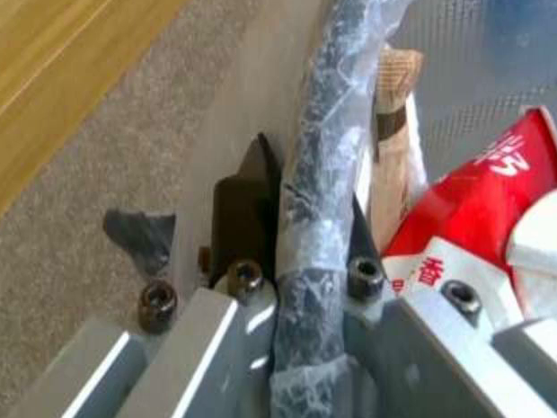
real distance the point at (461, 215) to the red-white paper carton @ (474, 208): 0.6 cm
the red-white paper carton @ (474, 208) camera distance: 18.5 cm
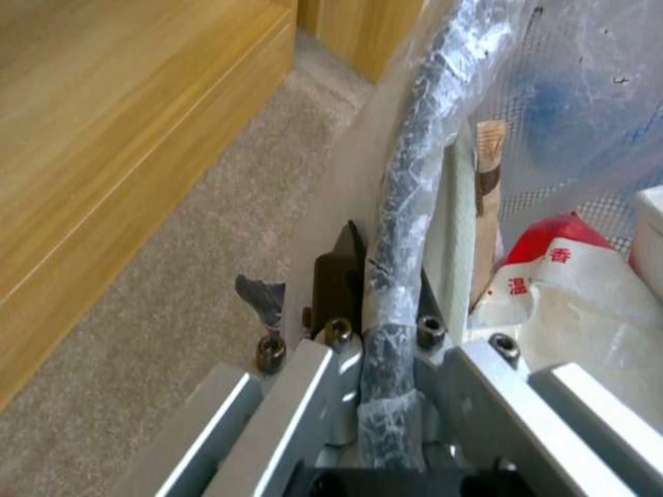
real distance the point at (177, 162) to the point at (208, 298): 12.4 cm
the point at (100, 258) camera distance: 34.5 cm
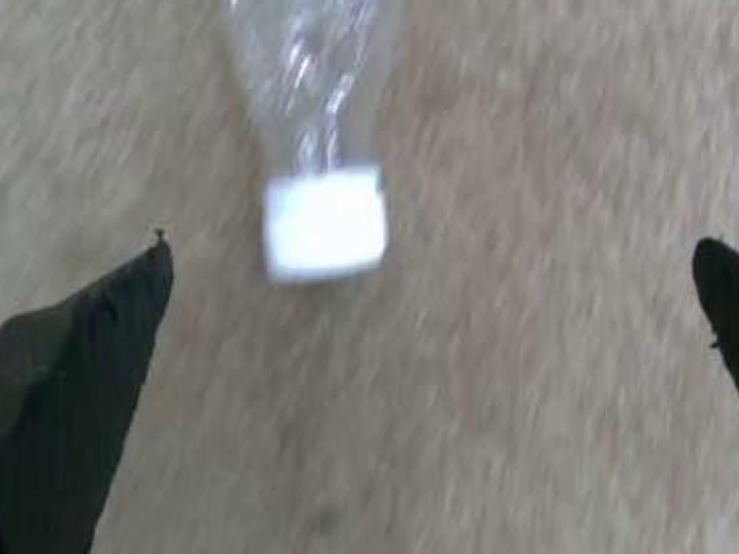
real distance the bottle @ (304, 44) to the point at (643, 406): 15.5 cm
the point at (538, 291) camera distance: 22.8 cm
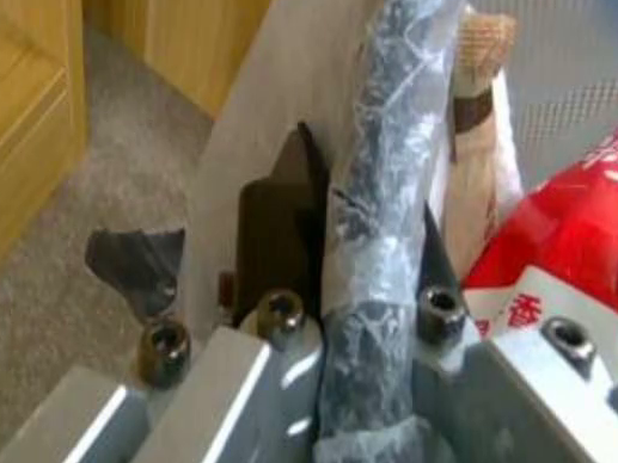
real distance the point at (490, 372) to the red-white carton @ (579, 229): 10.9 cm
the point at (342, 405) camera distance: 10.1 cm
